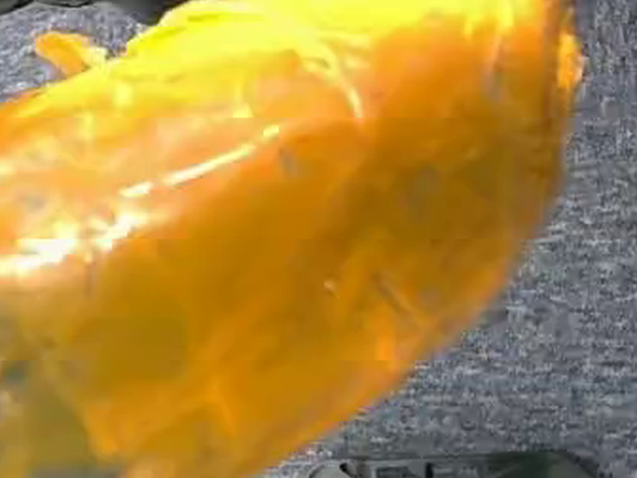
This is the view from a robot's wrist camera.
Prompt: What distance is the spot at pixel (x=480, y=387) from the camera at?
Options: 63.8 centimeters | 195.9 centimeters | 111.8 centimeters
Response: 63.8 centimeters

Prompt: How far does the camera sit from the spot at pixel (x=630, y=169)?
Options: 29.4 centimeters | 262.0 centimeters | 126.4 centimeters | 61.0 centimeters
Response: 61.0 centimeters

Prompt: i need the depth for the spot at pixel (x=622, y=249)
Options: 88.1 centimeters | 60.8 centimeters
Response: 60.8 centimeters

